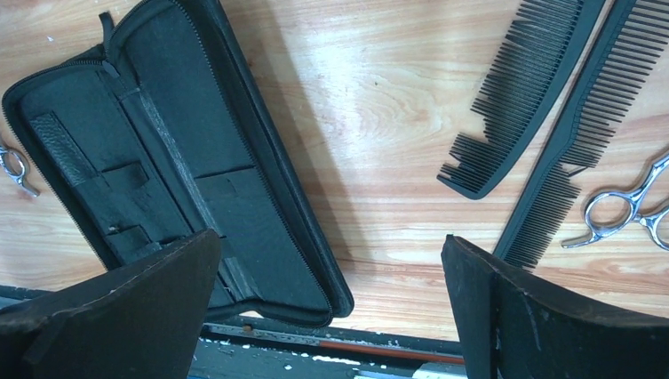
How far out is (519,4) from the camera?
0.575 feet

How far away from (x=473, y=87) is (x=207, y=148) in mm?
162

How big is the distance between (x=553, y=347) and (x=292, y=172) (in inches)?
6.58

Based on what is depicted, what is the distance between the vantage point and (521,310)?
80mm

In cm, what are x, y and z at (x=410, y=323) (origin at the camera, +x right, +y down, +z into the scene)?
(5.7, 10.0, 28.2)

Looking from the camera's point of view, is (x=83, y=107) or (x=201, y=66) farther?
(x=83, y=107)

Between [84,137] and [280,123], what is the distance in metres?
0.154

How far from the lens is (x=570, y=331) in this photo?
0.202ft

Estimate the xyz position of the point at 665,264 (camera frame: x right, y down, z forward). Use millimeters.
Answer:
(187, 42, 208)

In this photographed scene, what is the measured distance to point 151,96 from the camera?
24.6 centimetres

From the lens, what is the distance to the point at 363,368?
321 millimetres

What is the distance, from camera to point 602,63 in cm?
17.5

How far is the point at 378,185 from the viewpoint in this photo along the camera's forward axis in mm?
239

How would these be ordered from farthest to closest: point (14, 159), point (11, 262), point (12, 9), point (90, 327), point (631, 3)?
point (11, 262)
point (14, 159)
point (12, 9)
point (631, 3)
point (90, 327)

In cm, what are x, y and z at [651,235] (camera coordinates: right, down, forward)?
(17.4, 2.5, 20.2)

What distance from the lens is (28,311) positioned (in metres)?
0.073

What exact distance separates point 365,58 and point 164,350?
0.547ft

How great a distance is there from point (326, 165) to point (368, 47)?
3.00 inches

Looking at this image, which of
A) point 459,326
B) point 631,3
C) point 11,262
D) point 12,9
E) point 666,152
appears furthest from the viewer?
point 11,262

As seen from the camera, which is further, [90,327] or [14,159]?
[14,159]

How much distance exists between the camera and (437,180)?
226 mm

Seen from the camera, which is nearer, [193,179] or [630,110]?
[630,110]

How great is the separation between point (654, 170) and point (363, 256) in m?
0.172
